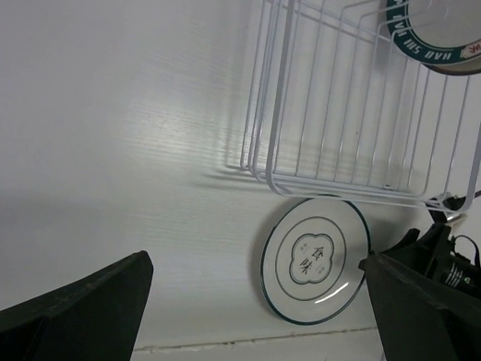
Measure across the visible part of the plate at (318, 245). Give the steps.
Physical size: about 17.5 cm
Edges: (300, 324), (327, 200)
Apparent size = sqrt((327 - 300)^2 + (324 - 200)^2) = 127 px
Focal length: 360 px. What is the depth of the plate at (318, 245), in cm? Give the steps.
Depth = focal length * physical size / apparent size = 360 * 17.5 / 127 = 49.6 cm
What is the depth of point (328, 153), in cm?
48.1
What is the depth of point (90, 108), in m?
0.34
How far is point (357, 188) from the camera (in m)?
0.51
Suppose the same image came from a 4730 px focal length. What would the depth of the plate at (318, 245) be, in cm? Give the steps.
Depth = focal length * physical size / apparent size = 4730 * 17.5 / 127 = 651.8 cm
